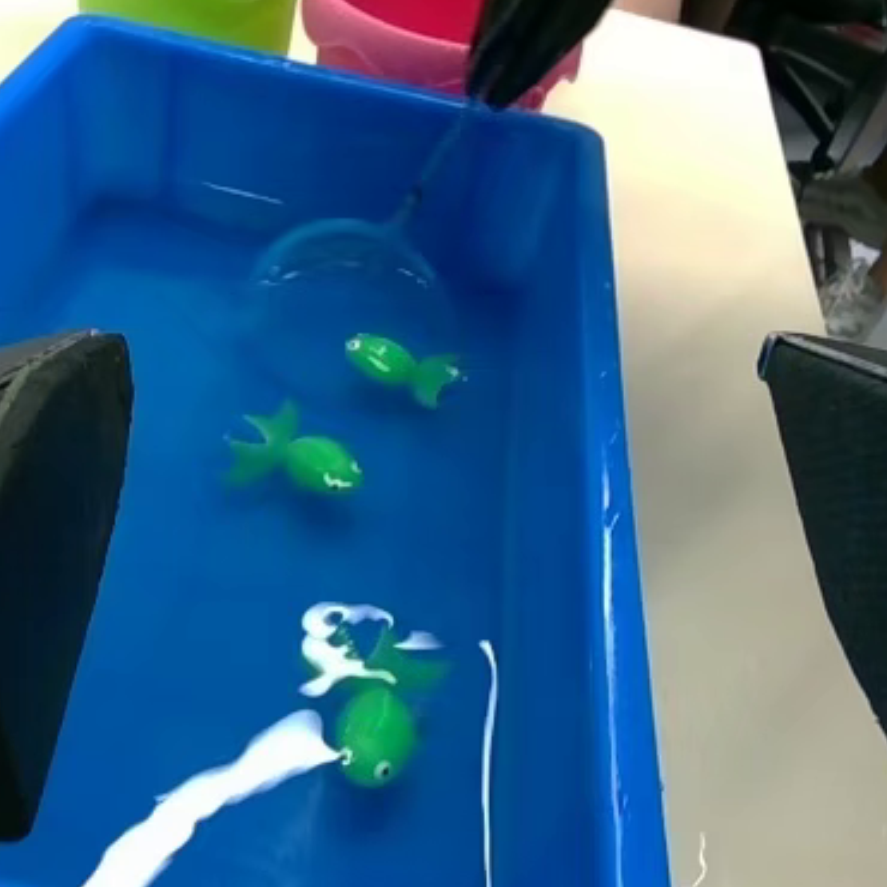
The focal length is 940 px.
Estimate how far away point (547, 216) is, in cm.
31.8
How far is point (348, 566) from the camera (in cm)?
24.4
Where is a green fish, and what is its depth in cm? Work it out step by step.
Location: (375, 355)
Edges: (350, 357), (450, 383)
Apparent size = sqrt((450 - 350)**2 + (383 - 357)**2) = 103 px
Actual size ~ 3.3 cm
Depth = focal length * actual size / apparent size = 940 * 3.3 / 103 = 30.1 cm
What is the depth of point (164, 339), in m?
0.303
